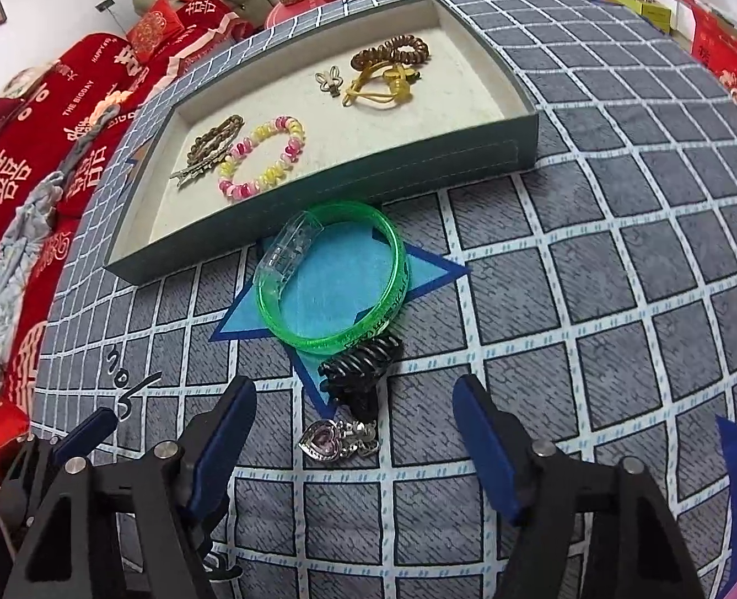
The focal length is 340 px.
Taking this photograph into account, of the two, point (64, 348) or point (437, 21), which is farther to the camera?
point (64, 348)

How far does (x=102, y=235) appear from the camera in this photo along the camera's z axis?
0.978 ft

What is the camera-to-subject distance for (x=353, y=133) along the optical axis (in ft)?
0.643

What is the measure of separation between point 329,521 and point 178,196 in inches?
10.25

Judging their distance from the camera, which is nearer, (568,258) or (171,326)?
(568,258)

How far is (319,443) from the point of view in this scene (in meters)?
0.130

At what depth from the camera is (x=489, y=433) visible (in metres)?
0.080

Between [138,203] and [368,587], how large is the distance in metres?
0.312

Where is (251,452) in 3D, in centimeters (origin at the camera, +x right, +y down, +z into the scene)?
(-5.4, 7.2, 14.1)

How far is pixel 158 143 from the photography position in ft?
0.856

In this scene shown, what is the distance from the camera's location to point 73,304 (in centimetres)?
27.3

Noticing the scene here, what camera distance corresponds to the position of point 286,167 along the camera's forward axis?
201 mm

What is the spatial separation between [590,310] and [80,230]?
0.548 meters

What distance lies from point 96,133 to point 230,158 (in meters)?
1.273

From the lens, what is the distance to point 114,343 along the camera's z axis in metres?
0.212

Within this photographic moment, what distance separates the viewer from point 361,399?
124 mm

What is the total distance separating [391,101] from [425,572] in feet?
0.840

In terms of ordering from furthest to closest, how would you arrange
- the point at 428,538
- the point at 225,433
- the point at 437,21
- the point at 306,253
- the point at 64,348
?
the point at 64,348 → the point at 437,21 → the point at 306,253 → the point at 428,538 → the point at 225,433

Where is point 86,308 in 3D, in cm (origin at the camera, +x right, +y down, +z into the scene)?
(-28.1, 1.0, 25.3)

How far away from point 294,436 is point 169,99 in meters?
0.550

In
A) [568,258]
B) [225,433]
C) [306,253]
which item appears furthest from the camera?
[306,253]

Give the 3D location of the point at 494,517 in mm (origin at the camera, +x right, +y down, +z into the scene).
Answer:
(47, 81, 101)
